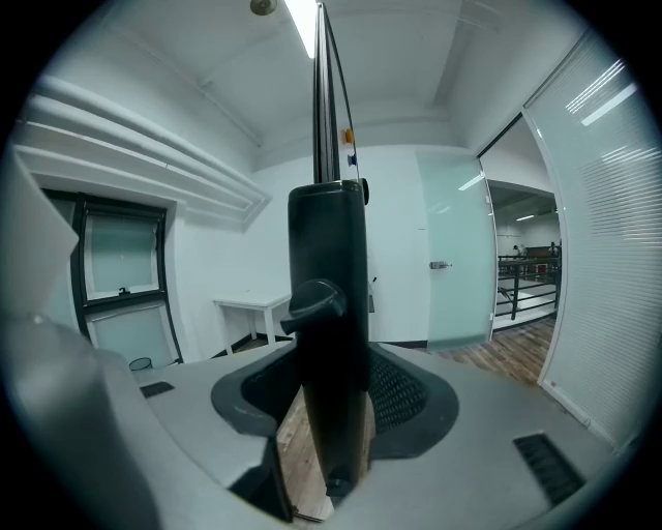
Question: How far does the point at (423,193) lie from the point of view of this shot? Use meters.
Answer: 1.55 meters

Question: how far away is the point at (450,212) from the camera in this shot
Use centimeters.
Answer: 149 centimeters

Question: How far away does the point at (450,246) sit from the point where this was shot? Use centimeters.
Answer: 151 centimeters

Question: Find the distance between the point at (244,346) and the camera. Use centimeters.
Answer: 191 centimeters

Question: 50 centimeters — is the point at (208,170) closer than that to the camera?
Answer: no

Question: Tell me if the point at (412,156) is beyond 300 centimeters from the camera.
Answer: no

